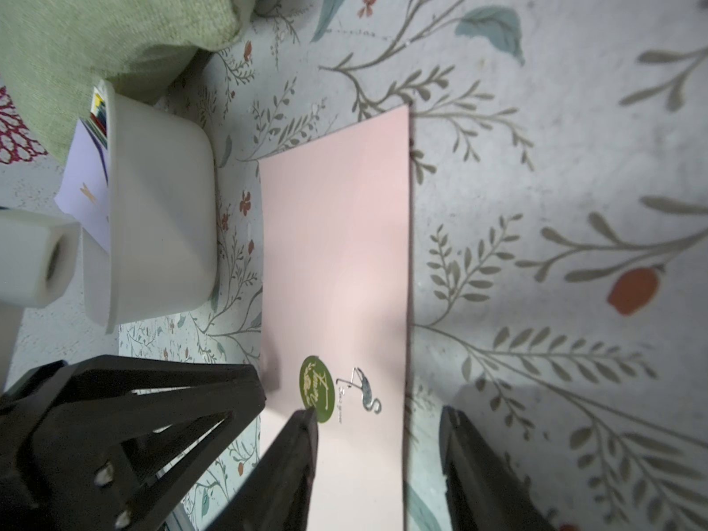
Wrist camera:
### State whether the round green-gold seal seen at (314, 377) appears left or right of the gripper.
Should be left.

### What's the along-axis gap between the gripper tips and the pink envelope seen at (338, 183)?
7.4 cm or so.

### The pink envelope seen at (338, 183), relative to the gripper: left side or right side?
Hmm, left.

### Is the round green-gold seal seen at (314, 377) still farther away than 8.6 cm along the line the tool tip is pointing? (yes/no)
No.

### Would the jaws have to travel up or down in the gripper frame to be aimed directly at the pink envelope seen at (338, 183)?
Move up.

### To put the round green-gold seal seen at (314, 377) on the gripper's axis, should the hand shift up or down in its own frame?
Move down.

